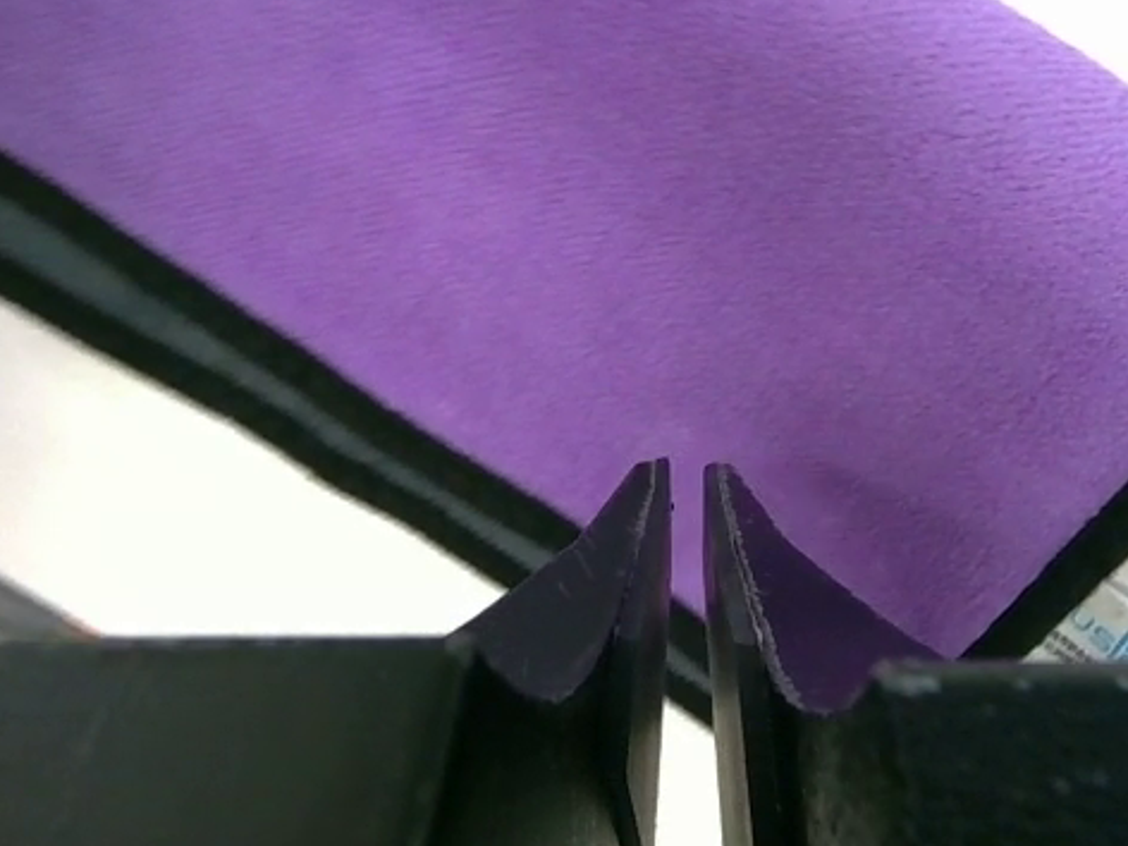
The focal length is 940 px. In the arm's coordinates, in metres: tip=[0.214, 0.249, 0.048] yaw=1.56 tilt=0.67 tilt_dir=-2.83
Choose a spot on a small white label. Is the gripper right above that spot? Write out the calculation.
Small white label: pixel (1107, 627)
Spot straight below the gripper: (728, 425)
Error right in the picture ≈ 0.073 m
Error up in the picture ≈ -0.037 m
Picture right, in the arm's axes = (cos(yaw), sin(yaw)) = (cos(1.56), sin(1.56)) = (0.011, 1.000)
Picture up, in the arm's axes = (-sin(yaw), cos(yaw)) = (-1.000, 0.011)
Move = error right × picture right + error up × picture up = 0.073 × (0.011, 1.000) + (-0.037) × (-1.000, 0.011) = (0.038, 0.073) m
Target = tip + move = (0.214, 0.249) + (0.038, 0.073) = (0.252, 0.322) m
Distance to move = √(0.038² + 0.073²) = 0.082 m
Lined up (within 0.02 m)? 0.082 ≥ 0.02, so no
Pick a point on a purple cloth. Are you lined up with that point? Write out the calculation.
Purple cloth: pixel (596, 142)
Spot straight below the gripper: (728, 425)
Error right in the picture ≈ -0.025 m
Error up in the picture ≈ 0.053 m
Picture right, in the arm's axes = (cos(yaw), sin(yaw)) = (cos(1.56), sin(1.56)) = (0.011, 1.000)
Picture up, in the arm's axes = (-sin(yaw), cos(yaw)) = (-1.000, 0.011)
Move = error right × picture right + error up × picture up = -0.025 × (0.011, 1.000) + 0.053 × (-1.000, 0.011) = (-0.053, -0.024) m
Target = tip + move = (0.214, 0.249) + (-0.053, -0.024) = (0.161, 0.225) m
Distance to move = √((-0.053)² + (-0.024)²) = 0.058 m
Lined up (within 0.02 m)? 0.058 ≥ 0.02, so no
